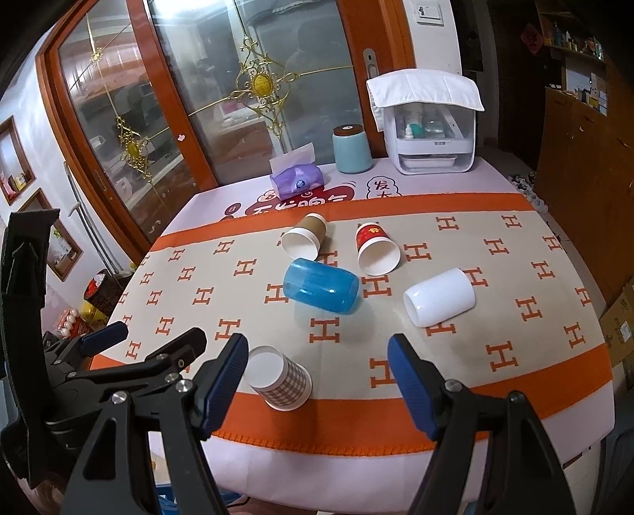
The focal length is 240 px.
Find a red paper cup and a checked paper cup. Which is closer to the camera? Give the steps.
Red paper cup: at (377, 249), depth ≈ 38.5 cm
Checked paper cup: at (279, 376), depth ≈ 23.9 cm
Compare the depths: 23.9 < 38.5
Answer: checked paper cup
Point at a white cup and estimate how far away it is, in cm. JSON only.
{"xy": [438, 297], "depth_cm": 29.5}
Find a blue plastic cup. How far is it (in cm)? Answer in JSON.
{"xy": [321, 285], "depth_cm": 35.7}
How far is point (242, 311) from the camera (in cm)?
42.0
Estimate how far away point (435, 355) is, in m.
0.29
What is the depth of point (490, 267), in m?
0.36
